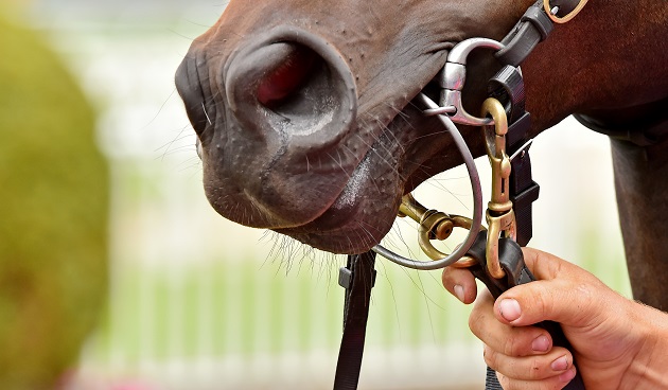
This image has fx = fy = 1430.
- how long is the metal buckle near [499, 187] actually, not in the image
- Approx. 0.104 m.
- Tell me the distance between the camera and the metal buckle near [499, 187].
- Approx. 0.831 m.
